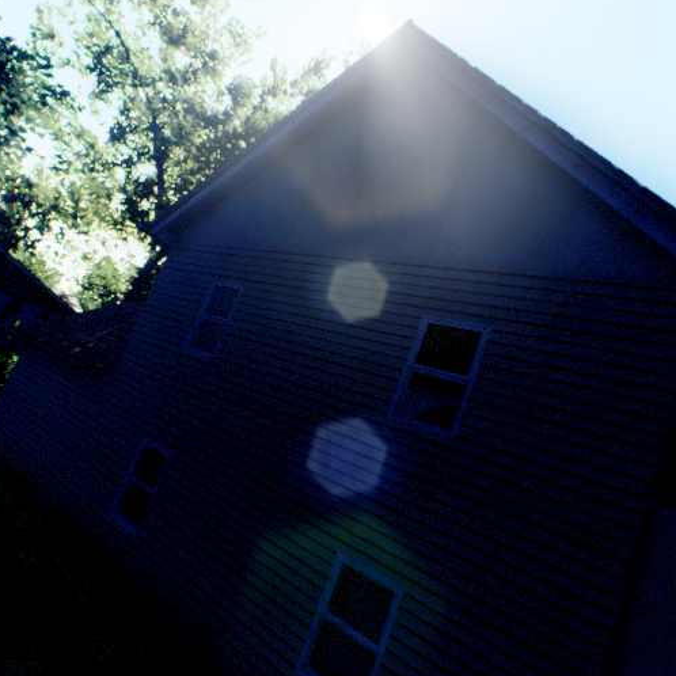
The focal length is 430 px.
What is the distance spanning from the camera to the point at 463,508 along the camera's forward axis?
510 centimetres

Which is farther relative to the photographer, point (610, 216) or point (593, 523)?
point (610, 216)

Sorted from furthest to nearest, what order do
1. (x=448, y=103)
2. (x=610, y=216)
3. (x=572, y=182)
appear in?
(x=448, y=103) → (x=572, y=182) → (x=610, y=216)

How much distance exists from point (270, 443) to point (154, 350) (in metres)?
4.17

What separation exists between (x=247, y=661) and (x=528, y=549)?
164 inches

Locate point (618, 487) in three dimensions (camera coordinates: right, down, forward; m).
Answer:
(2.95, 1.58, 4.38)

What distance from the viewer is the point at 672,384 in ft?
14.7

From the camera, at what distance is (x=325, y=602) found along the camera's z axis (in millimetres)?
5541

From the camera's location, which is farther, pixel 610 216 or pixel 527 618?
pixel 610 216

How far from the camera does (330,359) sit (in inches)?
276

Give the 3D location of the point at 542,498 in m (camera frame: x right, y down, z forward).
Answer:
(2.30, 1.82, 4.71)

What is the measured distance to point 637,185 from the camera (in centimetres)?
488

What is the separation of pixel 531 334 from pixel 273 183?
649cm

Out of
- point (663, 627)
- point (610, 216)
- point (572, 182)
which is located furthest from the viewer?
point (572, 182)

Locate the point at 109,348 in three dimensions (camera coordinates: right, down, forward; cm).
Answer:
(-580, 29, 1127)

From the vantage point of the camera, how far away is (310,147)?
9377 millimetres

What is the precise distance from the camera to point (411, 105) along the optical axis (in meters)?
8.22

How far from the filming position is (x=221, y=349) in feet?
27.8

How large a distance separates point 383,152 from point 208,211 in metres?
4.51

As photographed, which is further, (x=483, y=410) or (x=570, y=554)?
(x=483, y=410)

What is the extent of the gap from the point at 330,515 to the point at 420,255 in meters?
4.11

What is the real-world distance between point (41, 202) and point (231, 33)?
36884 mm

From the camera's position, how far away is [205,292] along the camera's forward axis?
30.9 feet
